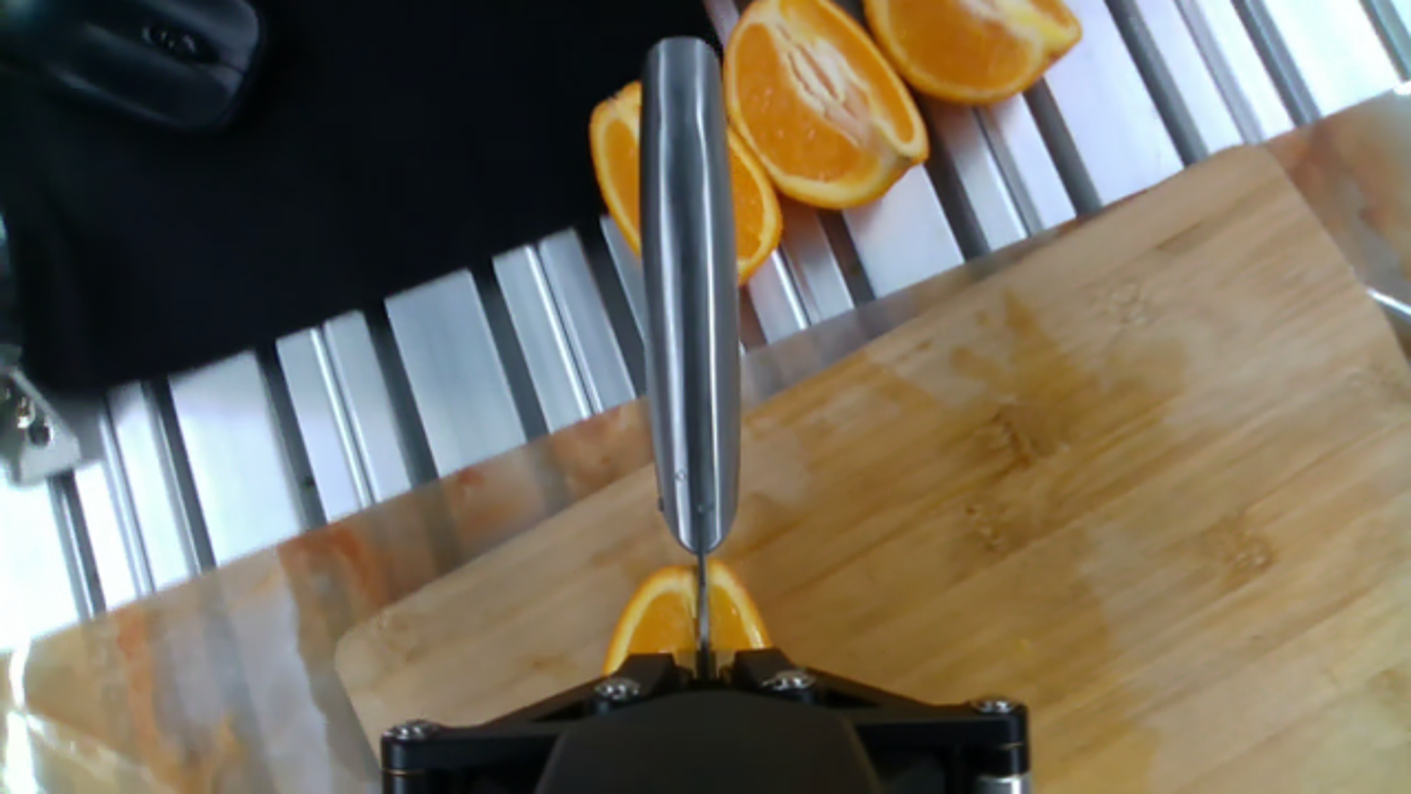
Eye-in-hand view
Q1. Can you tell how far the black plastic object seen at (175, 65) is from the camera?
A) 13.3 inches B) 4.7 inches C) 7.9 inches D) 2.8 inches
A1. A)

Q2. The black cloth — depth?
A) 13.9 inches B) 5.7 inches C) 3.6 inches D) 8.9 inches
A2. A)

